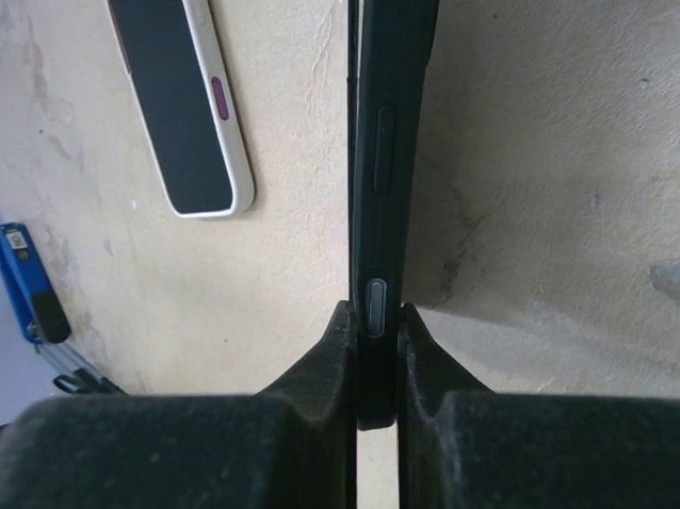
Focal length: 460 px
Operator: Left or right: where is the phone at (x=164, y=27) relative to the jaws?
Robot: Left
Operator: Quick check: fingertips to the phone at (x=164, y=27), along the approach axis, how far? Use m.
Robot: 0.139m
